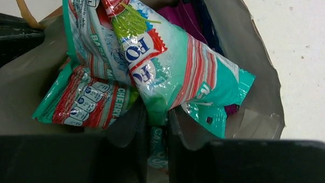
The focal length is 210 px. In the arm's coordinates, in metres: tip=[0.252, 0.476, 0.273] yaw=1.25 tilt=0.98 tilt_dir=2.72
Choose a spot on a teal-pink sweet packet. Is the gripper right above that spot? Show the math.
Teal-pink sweet packet: pixel (161, 67)
Spot straight below the gripper: (157, 98)
Offset right in the image: about -0.003 m
Offset up in the image: about 0.017 m
Image right, in the arm's axes = (cos(yaw), sin(yaw)) = (cos(1.25), sin(1.25)) = (0.315, 0.949)
Image up, in the arm's axes = (-sin(yaw), cos(yaw)) = (-0.949, 0.315)
Move = offset right * image right + offset up * image up = -0.003 * (0.315, 0.949) + 0.017 * (-0.949, 0.315) = (-0.017, 0.003) m
New position = tip + move = (0.252, 0.476) + (-0.017, 0.003) = (0.235, 0.479) m
Distance to move = sqrt((-0.017)^2 + 0.003^2) = 0.017 m
Lined up (within 0.02 m)? 0.017 < 0.02, so yes
